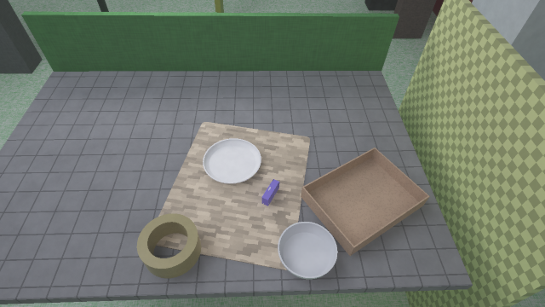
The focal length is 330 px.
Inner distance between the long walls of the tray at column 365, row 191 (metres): 0.165 m
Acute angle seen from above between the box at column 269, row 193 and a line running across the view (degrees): 63 degrees
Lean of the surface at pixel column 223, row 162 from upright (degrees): 90 degrees
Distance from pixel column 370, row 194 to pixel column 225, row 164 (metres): 0.357 m
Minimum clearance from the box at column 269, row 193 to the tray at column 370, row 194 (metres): 0.055 m
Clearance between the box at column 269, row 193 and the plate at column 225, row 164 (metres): 0.049 m
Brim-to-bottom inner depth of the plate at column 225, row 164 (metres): 0.011 m
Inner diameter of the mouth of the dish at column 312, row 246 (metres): 0.112 m
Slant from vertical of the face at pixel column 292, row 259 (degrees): 90 degrees
